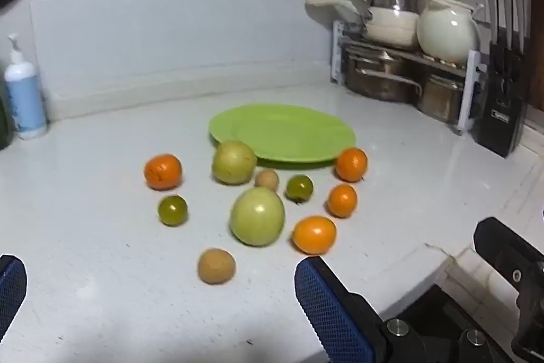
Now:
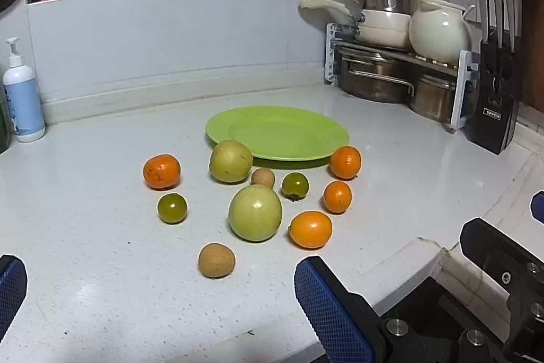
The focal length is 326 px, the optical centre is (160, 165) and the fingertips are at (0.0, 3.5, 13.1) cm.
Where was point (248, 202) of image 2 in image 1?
[251, 205]
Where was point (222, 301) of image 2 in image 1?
[220, 308]
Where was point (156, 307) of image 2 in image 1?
[153, 313]
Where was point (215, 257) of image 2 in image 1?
[215, 262]
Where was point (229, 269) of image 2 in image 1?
[229, 275]
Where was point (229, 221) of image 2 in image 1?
[230, 224]
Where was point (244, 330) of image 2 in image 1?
[242, 339]
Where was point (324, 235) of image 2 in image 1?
[328, 240]
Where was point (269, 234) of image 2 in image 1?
[271, 238]
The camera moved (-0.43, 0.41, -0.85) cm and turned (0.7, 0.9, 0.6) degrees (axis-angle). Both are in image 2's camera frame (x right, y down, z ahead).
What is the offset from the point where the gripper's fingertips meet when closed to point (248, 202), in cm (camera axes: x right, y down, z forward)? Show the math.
In image 1: (251, 205)
Lens distortion: small
With the camera's turn undone = (251, 205) rotated by (-0.7, -0.9, -0.6) degrees = (246, 208)
Shift in y = 208 - 202 = 6 px, too small to triangulate
Estimated depth ≈ 26.8 cm
Right of the camera ≈ 7.4 cm
Down from the camera ≈ 3.2 cm
From the fingertips = (right, down, depth) - fingertips = (7.4, 3.2, 26.8) - (0.0, 3.5, 13.1) = (7.4, -0.3, 13.7) cm
Is that point where the fingertips would close? no
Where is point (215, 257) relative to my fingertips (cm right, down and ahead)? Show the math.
In image 1: (215, 262)
Lens distortion: small
With the camera's turn undone = (215, 262) rotated by (-0.7, -0.9, -0.6) degrees = (211, 266)
Shift in y = 266 - 257 = 9 px, too small to triangulate
Estimated depth ≈ 23.6 cm
Right of the camera ≈ 4.1 cm
Down from the camera ≈ 6.9 cm
From the fingertips = (right, down, depth) - fingertips = (4.1, 6.9, 23.6) - (0.0, 3.5, 13.1) = (4.1, 3.4, 10.5) cm
Is that point where the fingertips would close? no
